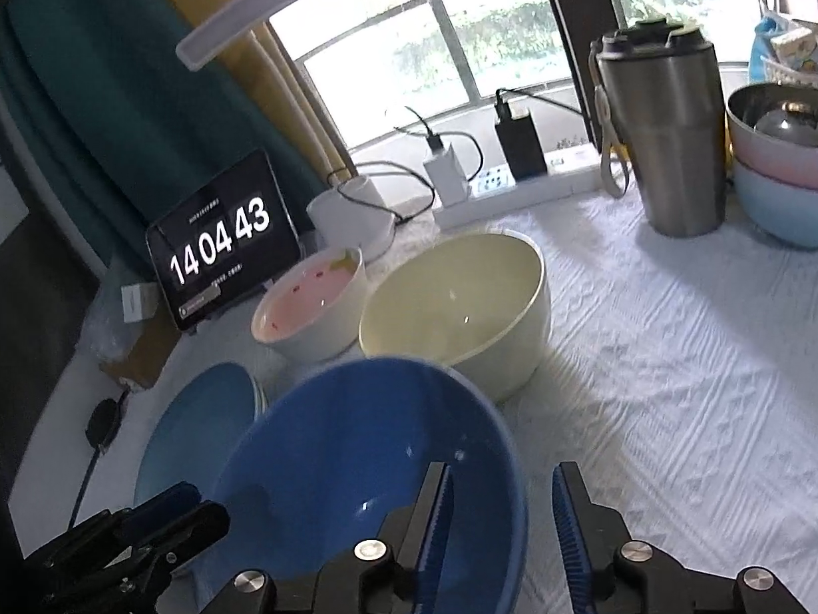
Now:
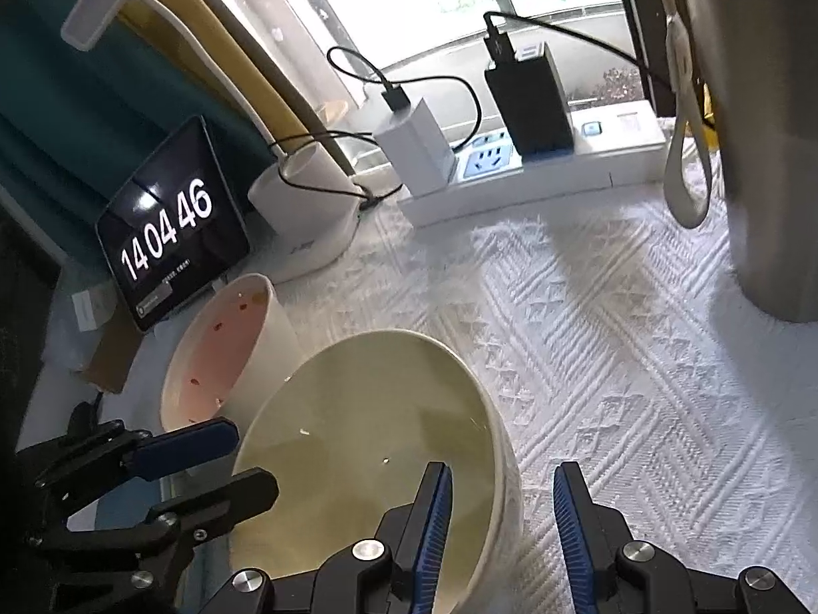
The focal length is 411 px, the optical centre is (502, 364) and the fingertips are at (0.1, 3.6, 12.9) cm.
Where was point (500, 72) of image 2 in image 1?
[502, 126]
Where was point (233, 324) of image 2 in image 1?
[310, 287]
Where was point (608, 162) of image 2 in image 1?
[570, 178]
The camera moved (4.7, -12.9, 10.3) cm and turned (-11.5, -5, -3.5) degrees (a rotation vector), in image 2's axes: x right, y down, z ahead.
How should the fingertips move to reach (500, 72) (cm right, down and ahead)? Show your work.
Same point in image 1: (502, 126)
Lens distortion: too large to triangulate
Depth ≈ 19.0 cm
Right of the camera ≈ -0.1 cm
Down from the camera ≈ -16.6 cm
Offset = (right, down, depth) - fingertips = (-0.1, -16.6, 19.0) - (0.1, 3.6, 12.9) = (-0.2, -20.2, 6.1) cm
Is that point where the fingertips would close? no
